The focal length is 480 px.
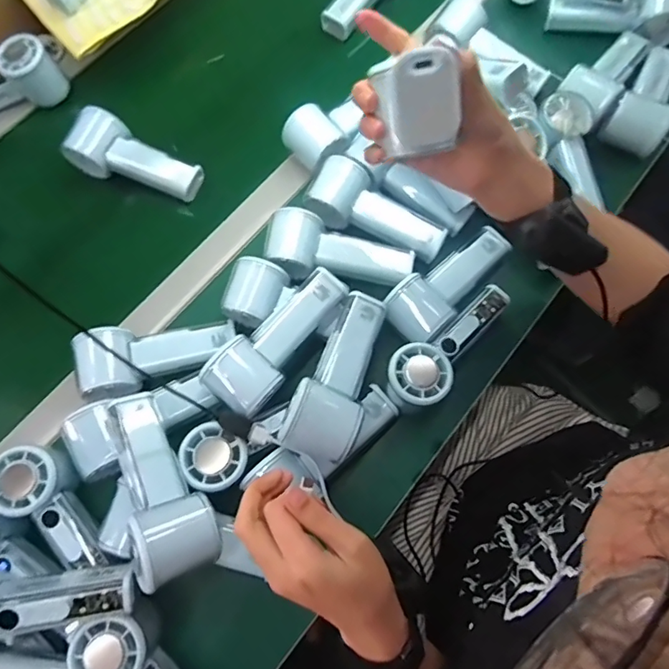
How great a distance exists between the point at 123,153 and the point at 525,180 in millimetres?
434

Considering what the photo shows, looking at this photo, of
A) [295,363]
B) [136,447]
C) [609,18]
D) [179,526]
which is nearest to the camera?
[179,526]

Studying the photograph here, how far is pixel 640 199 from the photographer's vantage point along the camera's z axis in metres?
0.746

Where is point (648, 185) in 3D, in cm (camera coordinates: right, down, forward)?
(45.9, -21.7, 70.8)

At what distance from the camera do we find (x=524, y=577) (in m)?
0.329

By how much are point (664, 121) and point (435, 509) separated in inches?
20.19

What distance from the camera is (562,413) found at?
0.632 meters

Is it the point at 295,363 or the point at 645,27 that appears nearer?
the point at 295,363

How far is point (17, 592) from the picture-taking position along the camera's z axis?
0.368 meters

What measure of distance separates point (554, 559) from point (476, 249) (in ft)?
1.028

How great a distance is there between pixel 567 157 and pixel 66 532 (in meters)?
0.610

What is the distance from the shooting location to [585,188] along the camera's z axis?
527mm

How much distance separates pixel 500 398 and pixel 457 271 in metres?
0.211

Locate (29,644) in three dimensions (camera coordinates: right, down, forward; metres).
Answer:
(-0.258, 0.262, 0.410)

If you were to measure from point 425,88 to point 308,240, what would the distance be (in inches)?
11.17

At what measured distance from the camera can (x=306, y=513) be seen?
0.314 m

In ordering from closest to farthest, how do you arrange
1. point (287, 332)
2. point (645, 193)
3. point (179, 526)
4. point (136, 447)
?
1. point (179, 526)
2. point (136, 447)
3. point (287, 332)
4. point (645, 193)

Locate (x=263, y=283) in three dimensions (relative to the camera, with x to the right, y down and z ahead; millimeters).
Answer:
(-69, -49, 471)

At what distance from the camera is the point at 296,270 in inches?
19.17

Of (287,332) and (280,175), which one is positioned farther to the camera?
(280,175)

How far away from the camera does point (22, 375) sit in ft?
2.750

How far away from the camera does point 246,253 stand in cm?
48.7
